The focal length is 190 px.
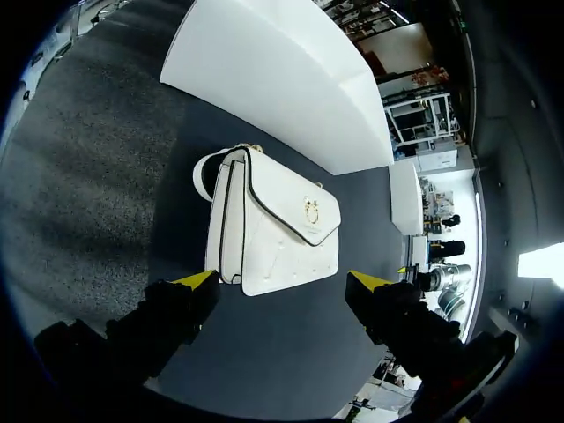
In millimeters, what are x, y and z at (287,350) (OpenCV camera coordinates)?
(11, 257, 271)

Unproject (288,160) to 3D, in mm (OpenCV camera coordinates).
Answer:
(12, -84, 312)

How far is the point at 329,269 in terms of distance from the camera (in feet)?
0.857

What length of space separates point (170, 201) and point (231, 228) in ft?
0.274

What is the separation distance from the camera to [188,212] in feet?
0.625

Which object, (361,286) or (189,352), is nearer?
(361,286)

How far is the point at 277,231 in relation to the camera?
17.8 cm

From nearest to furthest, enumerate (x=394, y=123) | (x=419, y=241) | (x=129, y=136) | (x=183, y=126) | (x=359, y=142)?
(x=129, y=136)
(x=183, y=126)
(x=359, y=142)
(x=419, y=241)
(x=394, y=123)

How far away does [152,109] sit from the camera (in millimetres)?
159

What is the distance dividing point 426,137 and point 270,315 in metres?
4.494

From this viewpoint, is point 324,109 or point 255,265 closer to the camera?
point 255,265

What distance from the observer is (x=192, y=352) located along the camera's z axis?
0.536 ft

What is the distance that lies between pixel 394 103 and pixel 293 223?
3553mm

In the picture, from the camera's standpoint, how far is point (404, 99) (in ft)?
7.388

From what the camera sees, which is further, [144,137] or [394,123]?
[394,123]

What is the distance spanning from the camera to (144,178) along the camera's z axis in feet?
0.515

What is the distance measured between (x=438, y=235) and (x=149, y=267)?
5612mm

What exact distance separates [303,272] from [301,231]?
5.2 cm

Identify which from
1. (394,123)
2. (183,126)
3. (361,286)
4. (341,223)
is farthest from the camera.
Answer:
(394,123)

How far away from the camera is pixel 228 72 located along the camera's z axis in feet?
0.522

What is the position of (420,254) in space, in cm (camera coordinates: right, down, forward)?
(143.2, 45.7, 149.2)

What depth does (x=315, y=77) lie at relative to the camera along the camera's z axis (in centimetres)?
15.9

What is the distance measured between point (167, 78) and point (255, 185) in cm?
18.7
